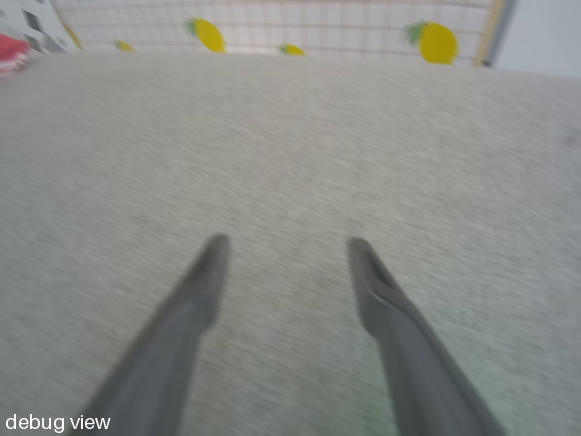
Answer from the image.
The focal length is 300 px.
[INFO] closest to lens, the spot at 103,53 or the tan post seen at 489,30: The spot at 103,53.
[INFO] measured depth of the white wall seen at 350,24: 69 centimetres.
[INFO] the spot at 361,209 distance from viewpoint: 14 centimetres.
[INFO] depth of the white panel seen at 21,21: 101 centimetres.
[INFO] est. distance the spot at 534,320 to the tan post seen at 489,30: 74 centimetres.
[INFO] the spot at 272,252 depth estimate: 13 centimetres.
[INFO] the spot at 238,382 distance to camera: 10 centimetres.
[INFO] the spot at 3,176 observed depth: 18 centimetres.
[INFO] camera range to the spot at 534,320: 10 centimetres.
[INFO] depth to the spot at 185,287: 8 centimetres.
